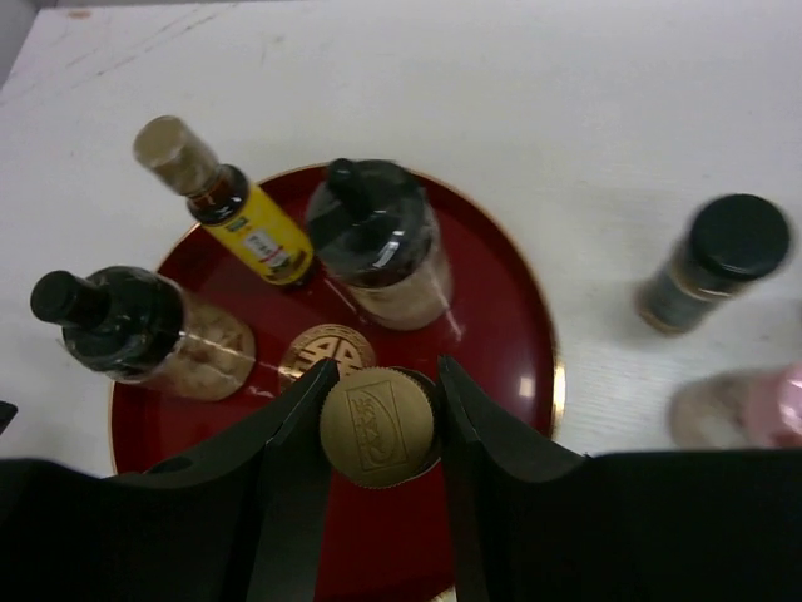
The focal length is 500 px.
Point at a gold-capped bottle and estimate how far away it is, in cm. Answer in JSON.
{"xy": [375, 428], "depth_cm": 11.5}
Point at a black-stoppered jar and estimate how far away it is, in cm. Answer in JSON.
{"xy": [140, 330], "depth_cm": 24.9}
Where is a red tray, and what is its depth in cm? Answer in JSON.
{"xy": [508, 295], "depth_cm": 32.6}
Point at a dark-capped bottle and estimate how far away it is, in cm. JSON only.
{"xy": [714, 262], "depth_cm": 20.9}
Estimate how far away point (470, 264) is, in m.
0.34
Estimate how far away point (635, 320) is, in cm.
30.8
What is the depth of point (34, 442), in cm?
37.1
